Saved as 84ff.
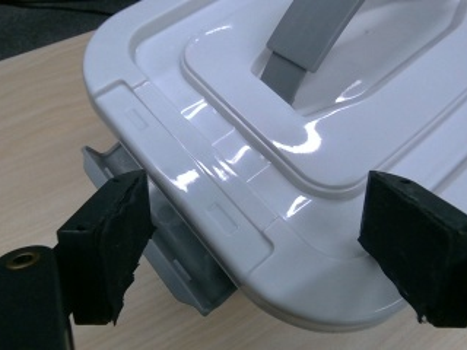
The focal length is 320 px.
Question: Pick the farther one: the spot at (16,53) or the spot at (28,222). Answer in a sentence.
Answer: Comparing the spot at (28,222) and the spot at (16,53), the more distant object is the spot at (16,53).

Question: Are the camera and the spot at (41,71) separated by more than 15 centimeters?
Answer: Yes.

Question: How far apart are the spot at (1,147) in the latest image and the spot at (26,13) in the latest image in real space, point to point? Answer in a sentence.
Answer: Between the spot at (1,147) in the latest image and the spot at (26,13) in the latest image, the distance is 134.7 centimeters.

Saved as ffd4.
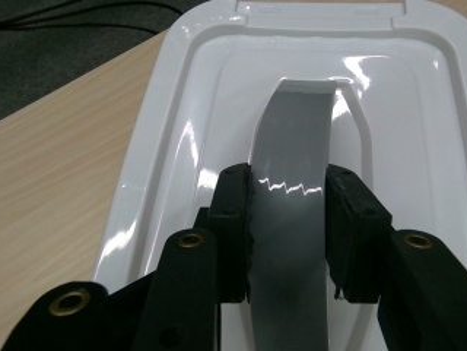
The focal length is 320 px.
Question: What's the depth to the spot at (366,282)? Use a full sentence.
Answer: The camera's distance to the spot at (366,282) comes out to 7.7 centimeters.

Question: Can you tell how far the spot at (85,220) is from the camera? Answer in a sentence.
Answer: The spot at (85,220) lies at roughly 29.1 centimeters from the camera.

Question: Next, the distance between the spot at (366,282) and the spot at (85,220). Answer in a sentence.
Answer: The estimated distance from the spot at (85,220) to the spot at (366,282) is 27.0 centimeters.

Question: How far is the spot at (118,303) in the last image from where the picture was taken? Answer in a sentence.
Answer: The estimated depth of the spot at (118,303) in the last image from the camera is 6.6 centimeters.

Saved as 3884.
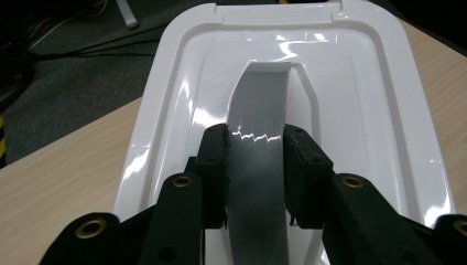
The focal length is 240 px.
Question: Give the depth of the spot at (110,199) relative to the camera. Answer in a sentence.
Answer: From the viewpoint of this photo, the spot at (110,199) is 32.7 centimeters away.

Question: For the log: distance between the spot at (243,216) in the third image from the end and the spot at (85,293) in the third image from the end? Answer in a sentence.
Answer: The estimated distance from the spot at (85,293) in the third image from the end to the spot at (243,216) in the third image from the end is 5.0 centimeters.

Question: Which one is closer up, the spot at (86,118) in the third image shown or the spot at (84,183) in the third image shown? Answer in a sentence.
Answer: Looking at the spot at (86,118) in the third image shown and the spot at (84,183) in the third image shown, what sits nearer the lens is the spot at (84,183) in the third image shown.

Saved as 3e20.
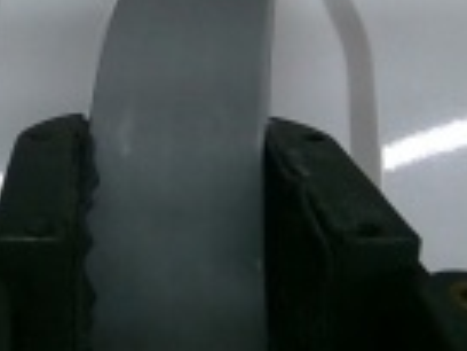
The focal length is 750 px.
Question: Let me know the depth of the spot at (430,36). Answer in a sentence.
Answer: The range from the camera to the spot at (430,36) is 20.6 centimeters.

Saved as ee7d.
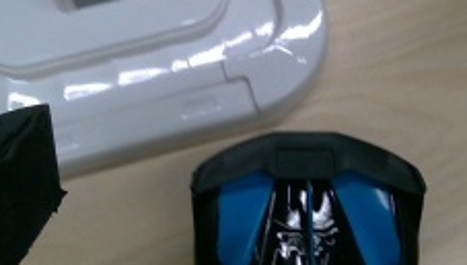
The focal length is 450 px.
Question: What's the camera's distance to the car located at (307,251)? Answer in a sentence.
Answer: Measured from the camera, the car located at (307,251) is 12.3 centimeters away.

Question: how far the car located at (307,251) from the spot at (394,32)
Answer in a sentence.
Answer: Measured in 3D, the distance from the car located at (307,251) to the spot at (394,32) is 10.4 centimeters.

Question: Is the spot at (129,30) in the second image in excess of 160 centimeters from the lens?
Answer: No.

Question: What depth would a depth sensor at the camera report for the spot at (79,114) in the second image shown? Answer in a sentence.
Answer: Seen from the camera, the spot at (79,114) in the second image shown lies at a depth of 33.8 centimeters.

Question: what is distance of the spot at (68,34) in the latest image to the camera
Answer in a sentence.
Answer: The spot at (68,34) in the latest image appears at a camera distance of 17.0 centimeters.

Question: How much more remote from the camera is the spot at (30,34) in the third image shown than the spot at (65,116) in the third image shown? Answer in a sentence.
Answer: The difference in camera distance, the spot at (30,34) in the third image shown minus the spot at (65,116) in the third image shown, is 36.2 centimeters.

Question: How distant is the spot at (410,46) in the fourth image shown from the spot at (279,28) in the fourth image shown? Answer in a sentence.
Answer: In the real scene, the spot at (279,28) in the fourth image shown and the spot at (410,46) in the fourth image shown are separated by 3.4 centimeters, point to point.

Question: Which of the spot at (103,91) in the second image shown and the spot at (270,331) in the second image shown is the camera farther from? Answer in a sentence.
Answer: Of the pair the spot at (103,91) in the second image shown and the spot at (270,331) in the second image shown, the one farther out is the spot at (103,91) in the second image shown.

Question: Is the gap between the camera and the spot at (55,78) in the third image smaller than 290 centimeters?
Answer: Yes.

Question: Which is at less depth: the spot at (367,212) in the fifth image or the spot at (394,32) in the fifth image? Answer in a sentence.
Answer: Comparing how far the spot at (367,212) in the fifth image and the spot at (394,32) in the fifth image are from the camera, the nearer is the spot at (367,212) in the fifth image.

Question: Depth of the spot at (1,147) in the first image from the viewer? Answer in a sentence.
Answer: The picture puts the spot at (1,147) in the first image at a depth of 26.8 centimeters.

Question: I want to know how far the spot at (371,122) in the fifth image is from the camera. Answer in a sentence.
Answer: In camera coordinates, the spot at (371,122) in the fifth image has a depth of 17.1 centimeters.

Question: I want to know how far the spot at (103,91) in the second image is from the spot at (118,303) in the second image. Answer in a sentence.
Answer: The segment joining the spot at (103,91) in the second image and the spot at (118,303) in the second image has a length of 32.3 centimeters.

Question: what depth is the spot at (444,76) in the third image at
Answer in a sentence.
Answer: The estimated depth of the spot at (444,76) in the third image from the camera is 38.0 centimeters.

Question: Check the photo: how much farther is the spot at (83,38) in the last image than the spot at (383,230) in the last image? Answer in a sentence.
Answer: How much farther the spot at (83,38) in the last image is than the spot at (383,230) in the last image from the camera: 4.5 centimeters.

